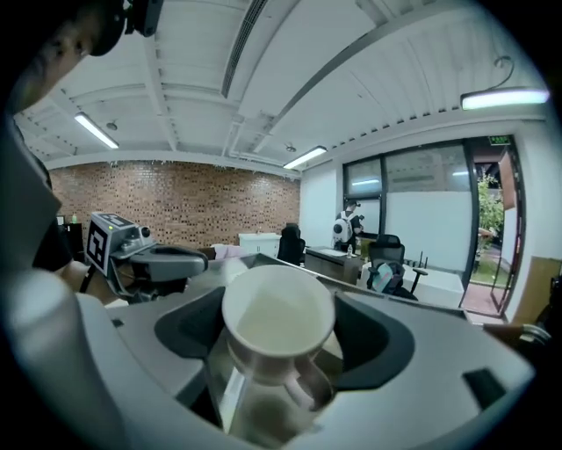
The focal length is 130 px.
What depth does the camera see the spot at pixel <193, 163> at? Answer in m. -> roughly 2.684 m
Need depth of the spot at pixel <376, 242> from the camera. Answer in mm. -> roughly 1551 mm
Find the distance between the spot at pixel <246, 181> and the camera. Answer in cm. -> roughly 333.7 cm
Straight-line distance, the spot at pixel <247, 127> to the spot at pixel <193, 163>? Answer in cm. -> roughly 156.8 cm
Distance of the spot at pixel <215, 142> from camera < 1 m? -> no
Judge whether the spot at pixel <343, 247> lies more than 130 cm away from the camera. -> yes
